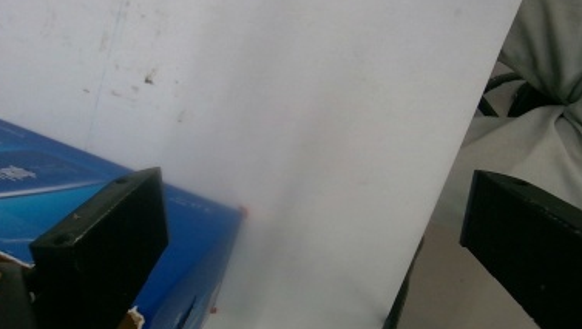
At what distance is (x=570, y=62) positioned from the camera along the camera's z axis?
15.50 inches

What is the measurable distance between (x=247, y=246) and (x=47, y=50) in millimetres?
242

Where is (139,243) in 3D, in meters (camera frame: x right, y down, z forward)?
(-0.040, 0.021, 0.087)

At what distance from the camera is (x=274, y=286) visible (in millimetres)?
287

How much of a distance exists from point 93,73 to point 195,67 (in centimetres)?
9.0

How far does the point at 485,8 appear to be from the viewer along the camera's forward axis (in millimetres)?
255

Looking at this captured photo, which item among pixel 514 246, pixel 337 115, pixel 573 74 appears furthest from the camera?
pixel 573 74

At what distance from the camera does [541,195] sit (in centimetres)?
8.0

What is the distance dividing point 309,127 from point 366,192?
7.0cm

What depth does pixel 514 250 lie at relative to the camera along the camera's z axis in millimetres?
82

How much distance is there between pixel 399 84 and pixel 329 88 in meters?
0.054

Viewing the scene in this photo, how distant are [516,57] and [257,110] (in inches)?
14.11

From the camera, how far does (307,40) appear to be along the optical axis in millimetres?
266

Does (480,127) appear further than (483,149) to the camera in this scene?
Yes

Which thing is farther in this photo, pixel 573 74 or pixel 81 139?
pixel 573 74

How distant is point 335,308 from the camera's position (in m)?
0.285

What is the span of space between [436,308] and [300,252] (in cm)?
88.3

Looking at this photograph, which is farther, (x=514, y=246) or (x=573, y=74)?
(x=573, y=74)

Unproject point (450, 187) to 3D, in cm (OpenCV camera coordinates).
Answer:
(19.0, 2.8, 40.4)

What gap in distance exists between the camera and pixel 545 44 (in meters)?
0.397

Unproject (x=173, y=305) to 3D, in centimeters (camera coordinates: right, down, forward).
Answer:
(-5.5, 6.6, 15.4)

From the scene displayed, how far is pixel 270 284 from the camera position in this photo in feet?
0.941

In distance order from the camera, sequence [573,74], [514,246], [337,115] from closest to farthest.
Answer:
[514,246], [337,115], [573,74]
